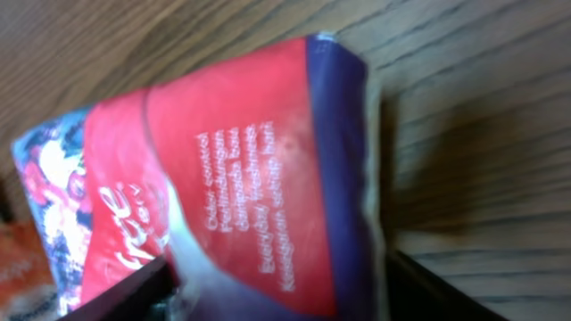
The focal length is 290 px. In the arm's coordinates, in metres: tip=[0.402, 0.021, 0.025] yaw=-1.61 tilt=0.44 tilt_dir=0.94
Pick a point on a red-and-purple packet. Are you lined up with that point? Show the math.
Red-and-purple packet: at (267, 178)
Going straight down, the gripper lands at: (282, 265)
Error right in the picture ≈ 0.006 m (as if seen from straight overhead; perspective puts the point's pixel left of the landing spot)
Error up in the picture ≈ 0.035 m
Picture right, in the arm's axes = (cos(yaw), sin(yaw)) = (cos(-1.61), sin(-1.61)) = (-0.039, -0.999)
Picture up, in the arm's axes = (-sin(yaw), cos(yaw)) = (0.999, -0.039)
Move = error right × picture right + error up × picture up = 0.006 × (-0.039, -0.999) + 0.035 × (0.999, -0.039) = (0.035, -0.007) m
New position = tip + move = (0.402, 0.021) + (0.035, -0.007) = (0.437, 0.014) m
Distance to move = √(0.035² + (-0.007)²) = 0.036 m
Lined up (within 0.02 m)? 0.036 ≥ 0.02, so no
